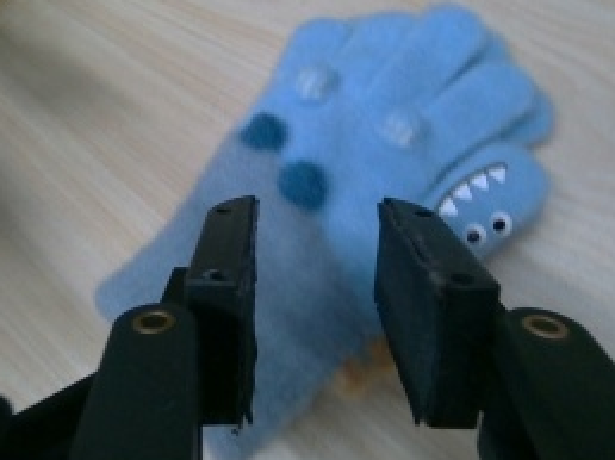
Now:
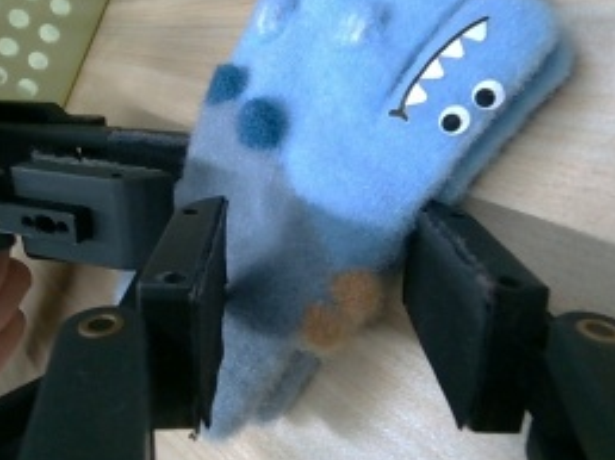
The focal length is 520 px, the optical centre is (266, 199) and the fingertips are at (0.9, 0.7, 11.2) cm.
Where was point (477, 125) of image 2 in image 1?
[490, 244]
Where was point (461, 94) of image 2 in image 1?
[482, 217]
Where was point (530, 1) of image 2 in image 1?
[531, 161]
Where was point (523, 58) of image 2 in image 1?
[528, 205]
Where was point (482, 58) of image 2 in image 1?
[501, 196]
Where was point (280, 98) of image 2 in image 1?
[323, 166]
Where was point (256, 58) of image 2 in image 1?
[296, 118]
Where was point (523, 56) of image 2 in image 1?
[528, 204]
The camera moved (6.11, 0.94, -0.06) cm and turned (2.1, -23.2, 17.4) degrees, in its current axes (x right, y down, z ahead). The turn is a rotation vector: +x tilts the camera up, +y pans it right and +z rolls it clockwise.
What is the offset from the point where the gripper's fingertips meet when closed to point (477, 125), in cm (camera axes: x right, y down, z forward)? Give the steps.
Same point in image 1: (490, 244)
Lens distortion: small
Without the rotation = (490, 244) rotated by (-2.1, 23.2, -17.4) degrees = (820, 150)
Shift in x = 820 - 477 = 343 px
Pixels from centre = 820 - 266 = 554 px
Depth = (focal length * move right - pixels from centre * move ahead) / shift = (520 * 6.11 - 554 * (-0.06)) / 343 = (3177.2 - (-33.24)) / 343 = 3210.44 / 343 = 9.4 cm
Right of the camera = (x - centre x) * depth / focal length = (477 - 266) * 9.4 / 520 = 3.8 cm
Down from the camera = (y - centre y) * depth / focal length = (125 - 199) * 9.4 / 520 = -1.3 cm
From the fingertips = (right, down, depth) - fingertips = (3.8, -1.3, 9.4) - (0.9, 0.7, 11.2) = (2.9, -2.0, -1.8) cm
If I closed now, would that point be between the fingertips? no
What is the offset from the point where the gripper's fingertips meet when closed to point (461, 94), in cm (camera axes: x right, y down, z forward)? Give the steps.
Same point in image 1: (482, 217)
Lens distortion: small
Without the rotation = (482, 217) rotated by (-2.1, 23.2, -17.4) degrees = (792, 119)
Shift in x = 792 - 461 = 331 px
Pixels from centre = 792 - 266 = 526 px
Depth = (focal length * move right - pixels from centre * move ahead) / shift = (520 * 6.11 - 526 * (-0.06)) / 331 = (3177.2 - (-31.56)) / 331 = 3208.76 / 331 = 9.7 cm
Right of the camera = (x - centre x) * depth / focal length = (461 - 266) * 9.7 / 520 = 3.6 cm
Down from the camera = (y - centre y) * depth / focal length = (94 - 199) * 9.7 / 520 = -2.0 cm
From the fingertips = (right, down, depth) - fingertips = (3.6, -2.0, 9.7) - (0.9, 0.7, 11.2) = (2.7, -2.7, -1.5) cm
If I closed now, would that point be between the fingertips? no
